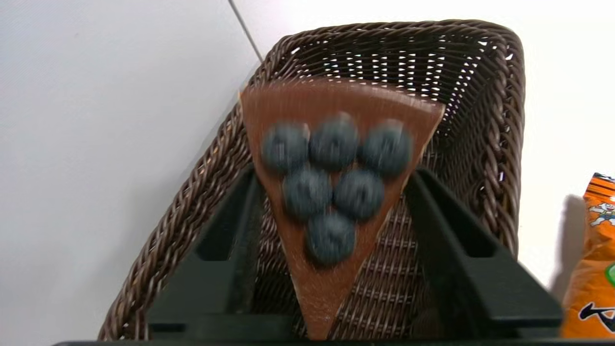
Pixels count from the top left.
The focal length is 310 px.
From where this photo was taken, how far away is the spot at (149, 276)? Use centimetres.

21.3 cm.

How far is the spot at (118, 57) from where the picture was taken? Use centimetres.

28.4 cm.

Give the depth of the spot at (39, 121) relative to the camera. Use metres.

Depth: 0.254 m.

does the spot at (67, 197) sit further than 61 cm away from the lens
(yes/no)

No

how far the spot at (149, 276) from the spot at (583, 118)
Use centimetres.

I'd say 36.6 cm.

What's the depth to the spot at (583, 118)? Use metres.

Around 0.260 m.

